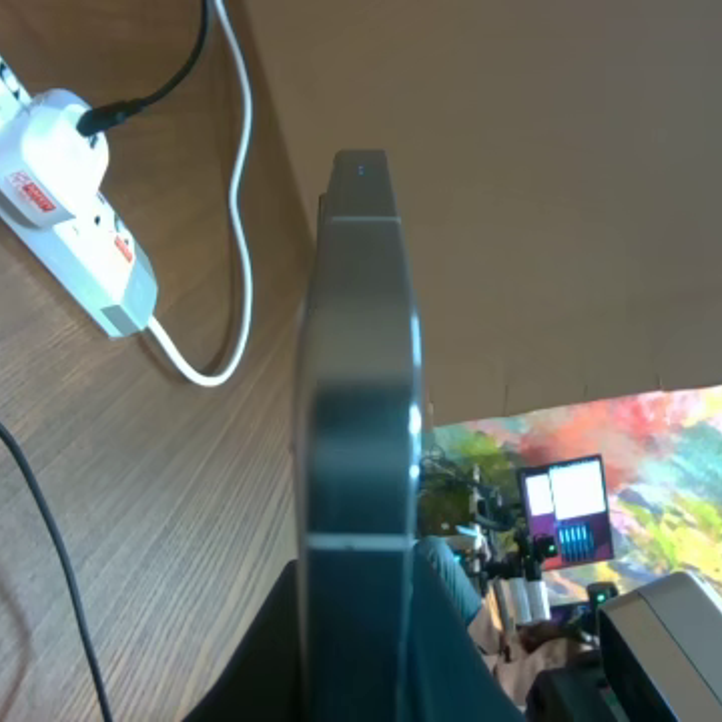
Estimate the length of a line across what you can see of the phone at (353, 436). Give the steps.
Actual size ≈ 1.0 cm
Edge pixels: (297, 436), (420, 436)
Size in pixels = 420 − 297 = 123 px
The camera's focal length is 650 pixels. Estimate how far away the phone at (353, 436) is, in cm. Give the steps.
Distance = focal length × actual size / size in pixels = 650 × 1.0 / 123 = 5.3 cm
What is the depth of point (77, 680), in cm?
35.5
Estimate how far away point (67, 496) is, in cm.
37.1
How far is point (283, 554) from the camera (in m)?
0.654
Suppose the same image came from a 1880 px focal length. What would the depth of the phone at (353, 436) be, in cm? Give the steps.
Distance = focal length × actual size / size in pixels = 1880 × 1.0 / 123 = 15.3 cm
